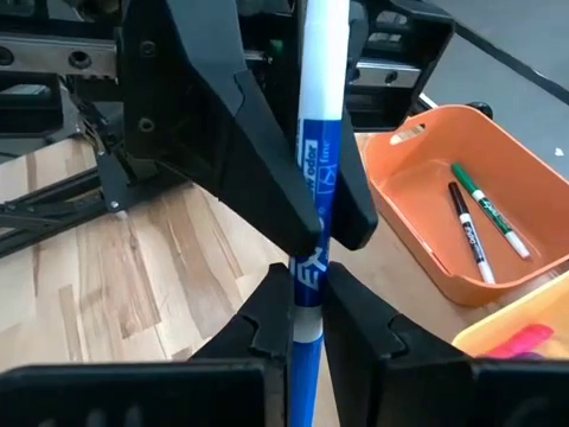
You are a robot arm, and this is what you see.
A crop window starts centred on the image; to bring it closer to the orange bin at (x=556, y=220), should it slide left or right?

right

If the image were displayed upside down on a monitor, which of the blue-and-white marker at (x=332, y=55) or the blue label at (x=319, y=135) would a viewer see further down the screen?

the blue-and-white marker

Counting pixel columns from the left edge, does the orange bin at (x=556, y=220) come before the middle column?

no

